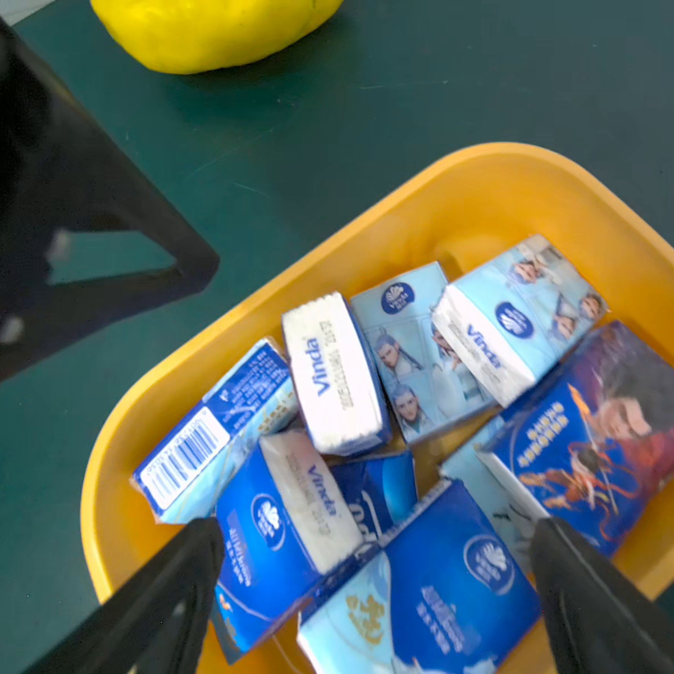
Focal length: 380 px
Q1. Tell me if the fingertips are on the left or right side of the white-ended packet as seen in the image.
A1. right

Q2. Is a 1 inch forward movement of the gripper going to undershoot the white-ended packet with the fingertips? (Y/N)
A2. Y

